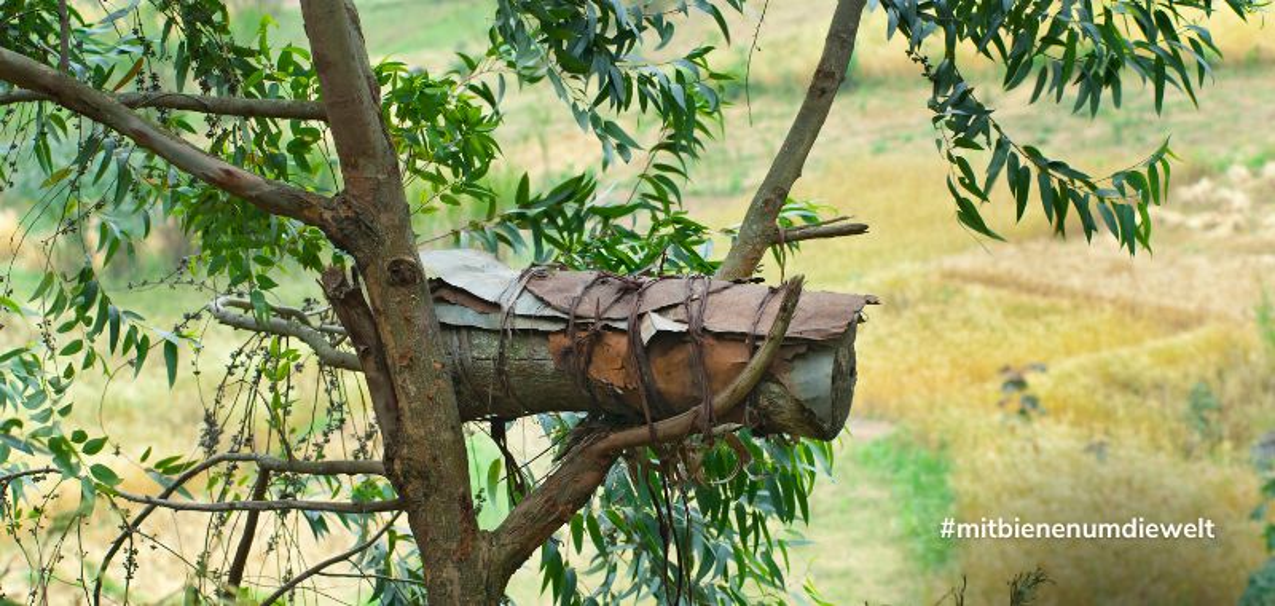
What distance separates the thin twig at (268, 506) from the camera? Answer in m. Approx. 4.57 m.
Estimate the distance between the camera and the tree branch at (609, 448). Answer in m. Approx. 4.44 m.
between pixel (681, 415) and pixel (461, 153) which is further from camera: Pixel (461, 153).
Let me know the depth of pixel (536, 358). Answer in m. Approx. 4.50 m.
